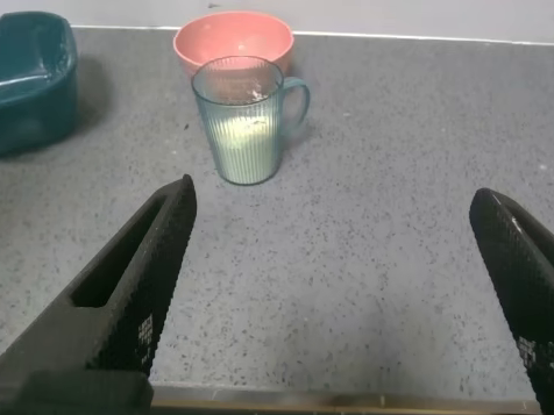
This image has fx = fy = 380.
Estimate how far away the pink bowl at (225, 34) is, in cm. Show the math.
Actual span ≈ 14.7 cm
Opposite edges: (173, 44), (292, 41)
Span in the image = sqrt((292 - 173)^2 + (44 - 41)^2) = 119 px
Depth = focal length * actual span / span in the image = 380 * 14.7 / 119 = 46.9 cm
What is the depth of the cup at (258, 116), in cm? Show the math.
Actual span ≈ 12.3 cm
Opposite edges: (241, 55), (275, 173)
Span in the image = sqrt((275 - 241)^2 + (173 - 55)^2) = 123 px
Depth = focal length * actual span / span in the image = 380 * 12.3 / 123 = 38.0 cm
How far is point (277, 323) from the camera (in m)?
0.315
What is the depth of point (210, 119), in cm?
34.7
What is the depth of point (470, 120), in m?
0.494
